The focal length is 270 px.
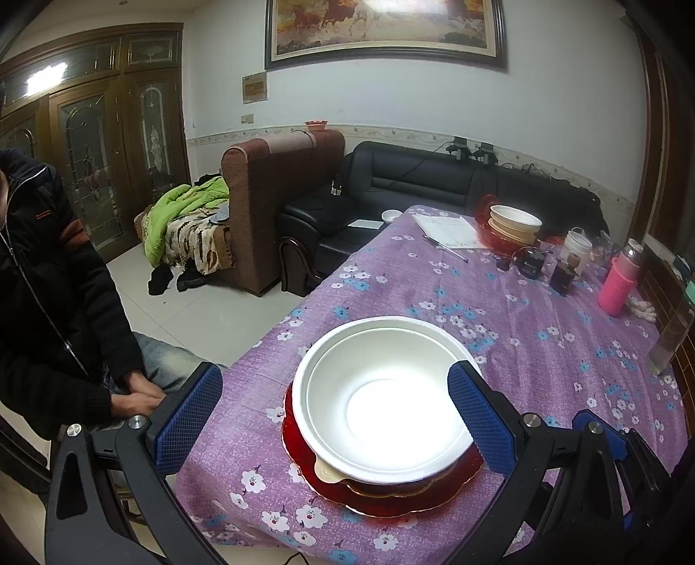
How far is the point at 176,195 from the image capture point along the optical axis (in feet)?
6.38

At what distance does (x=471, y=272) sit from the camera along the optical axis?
51.0cm

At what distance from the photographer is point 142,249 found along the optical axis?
2.29m

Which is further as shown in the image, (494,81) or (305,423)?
(494,81)

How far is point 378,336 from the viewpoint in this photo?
24.5 cm

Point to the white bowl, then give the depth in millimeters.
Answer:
(382, 400), 223 millimeters

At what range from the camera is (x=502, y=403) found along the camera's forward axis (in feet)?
0.23

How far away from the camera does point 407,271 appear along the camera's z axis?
496mm

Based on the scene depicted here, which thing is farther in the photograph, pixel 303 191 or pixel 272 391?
pixel 303 191

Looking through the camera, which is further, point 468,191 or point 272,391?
point 468,191

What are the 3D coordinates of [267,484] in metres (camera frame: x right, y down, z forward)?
(-0.062, 0.184, 0.192)

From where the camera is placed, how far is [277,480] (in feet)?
0.64

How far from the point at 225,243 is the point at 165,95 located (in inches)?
94.26

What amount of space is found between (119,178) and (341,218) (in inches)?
99.37

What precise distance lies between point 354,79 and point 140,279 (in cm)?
234.6

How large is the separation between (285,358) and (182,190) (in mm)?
2329

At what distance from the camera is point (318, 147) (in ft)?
5.13

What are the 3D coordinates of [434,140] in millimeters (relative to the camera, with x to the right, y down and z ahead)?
(691, -1002, 1564)
